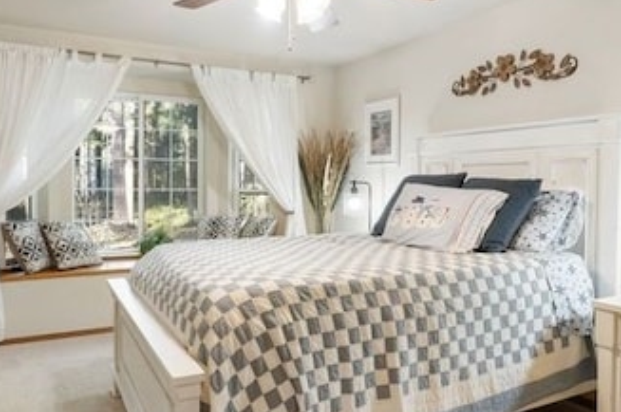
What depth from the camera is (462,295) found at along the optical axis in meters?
2.16

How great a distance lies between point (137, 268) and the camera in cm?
286

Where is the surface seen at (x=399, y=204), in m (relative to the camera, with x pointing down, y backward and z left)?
(-0.01, -3.21, -0.55)

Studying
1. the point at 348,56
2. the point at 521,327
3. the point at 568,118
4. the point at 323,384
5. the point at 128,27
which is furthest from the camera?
the point at 348,56

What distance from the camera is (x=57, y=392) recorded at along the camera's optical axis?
301 cm

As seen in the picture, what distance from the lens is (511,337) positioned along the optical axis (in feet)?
7.43

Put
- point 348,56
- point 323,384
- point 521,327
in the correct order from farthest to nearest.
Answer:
point 348,56, point 521,327, point 323,384

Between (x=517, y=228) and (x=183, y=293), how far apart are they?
1.70m

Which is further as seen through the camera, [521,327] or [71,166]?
[71,166]

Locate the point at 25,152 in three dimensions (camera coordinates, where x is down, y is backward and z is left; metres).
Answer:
(-0.39, -3.90, 2.07)

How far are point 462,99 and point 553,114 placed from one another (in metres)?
0.77

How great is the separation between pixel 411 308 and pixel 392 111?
2.61 metres

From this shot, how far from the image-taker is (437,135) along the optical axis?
3714mm

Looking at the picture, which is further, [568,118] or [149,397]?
[568,118]

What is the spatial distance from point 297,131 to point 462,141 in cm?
176

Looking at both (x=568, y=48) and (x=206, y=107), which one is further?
(x=206, y=107)

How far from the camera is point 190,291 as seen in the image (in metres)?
1.90

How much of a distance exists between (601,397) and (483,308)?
66 centimetres

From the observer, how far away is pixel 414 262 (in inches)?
92.0

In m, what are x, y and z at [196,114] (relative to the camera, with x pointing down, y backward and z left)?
(-0.86, -4.97, 1.06)

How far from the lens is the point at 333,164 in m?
4.84

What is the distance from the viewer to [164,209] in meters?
4.85

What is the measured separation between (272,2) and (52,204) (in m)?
2.99
